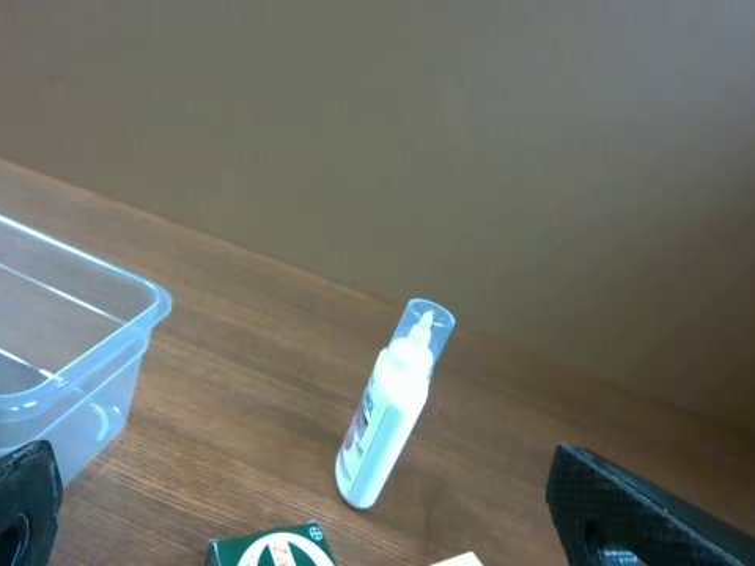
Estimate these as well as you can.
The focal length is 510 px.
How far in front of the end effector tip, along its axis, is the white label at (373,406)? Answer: The white label at (373,406): 17.9 centimeters.
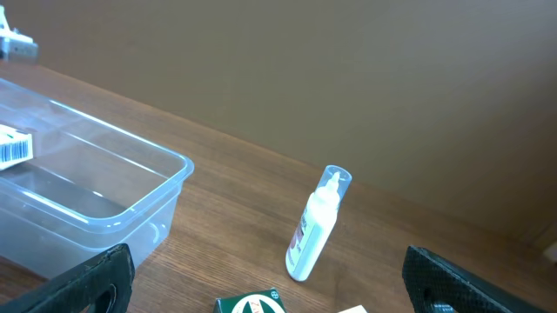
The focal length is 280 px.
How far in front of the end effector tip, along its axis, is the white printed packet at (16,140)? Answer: The white printed packet at (16,140): 22.9 centimeters.
